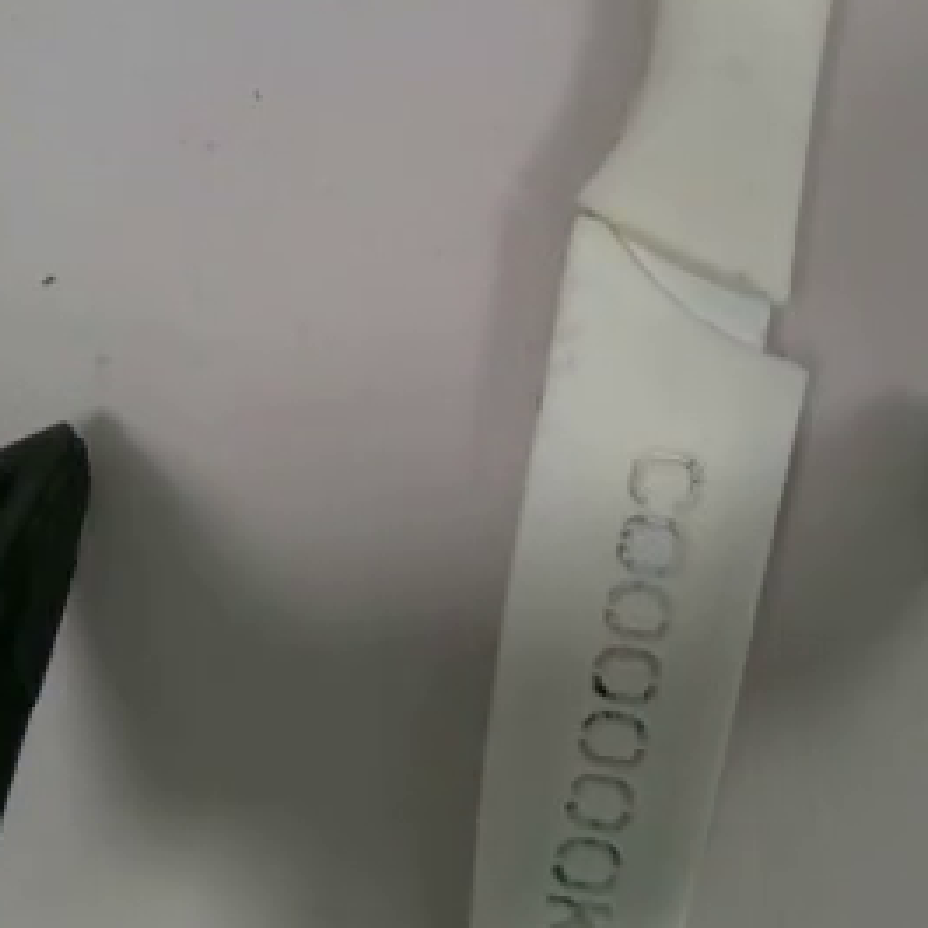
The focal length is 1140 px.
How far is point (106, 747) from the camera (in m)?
0.123
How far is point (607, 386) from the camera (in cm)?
11.3
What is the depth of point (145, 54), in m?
0.114
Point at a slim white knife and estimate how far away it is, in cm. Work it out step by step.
Pixel: (674, 400)
Opposite edges: (530, 462), (775, 506)
Apparent span = sqrt((775 - 530)^2 + (506 - 462)^2) = 249 px
True span: about 2.5 cm
Depth = focal length * true span / apparent span = 1140 * 2.5 / 249 = 11.4 cm
